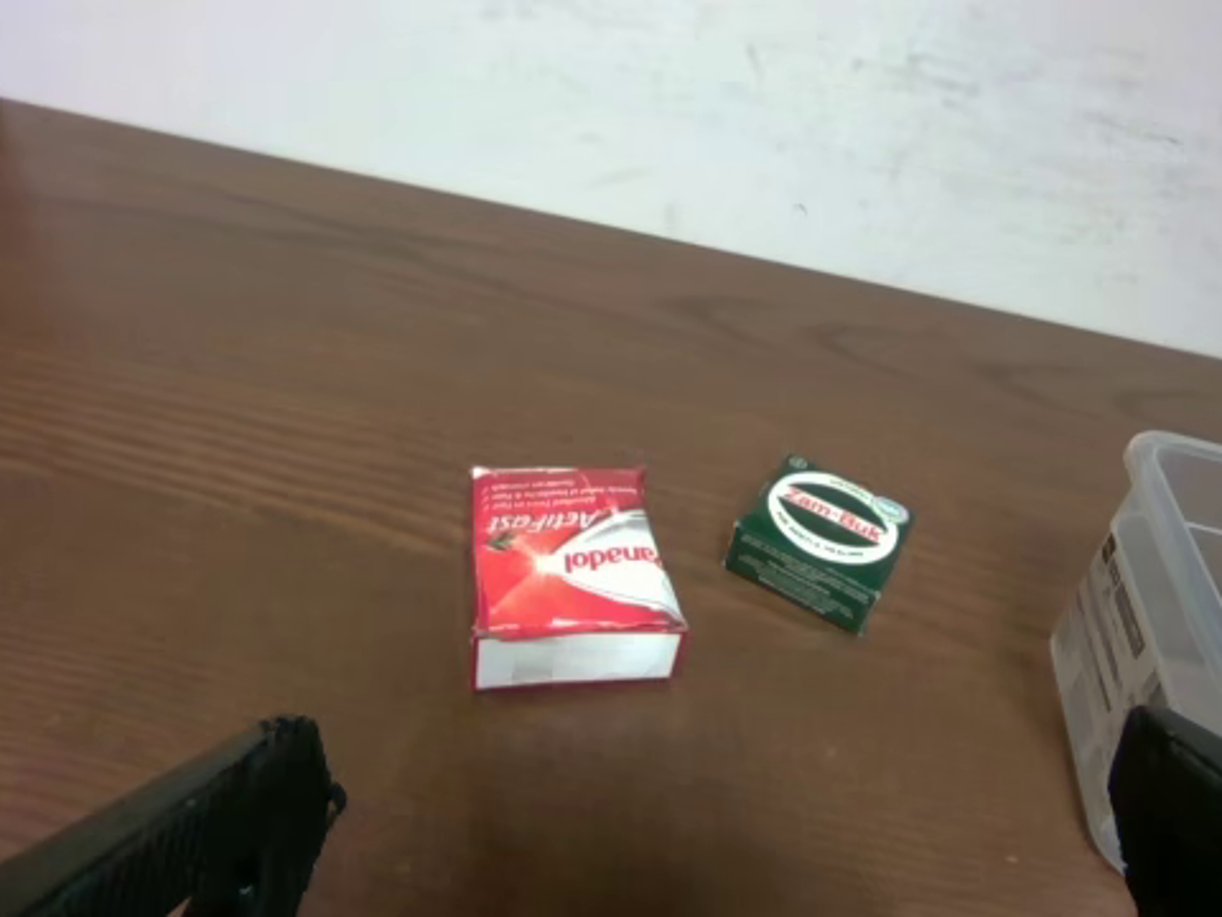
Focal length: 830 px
(1) Determine the physical width of the red packet at [579, 620]. Answer in mm.
Solution: 63
(2) So how far away from us is the red packet at [579, 620] in this picture, in mm?
Solution: 267
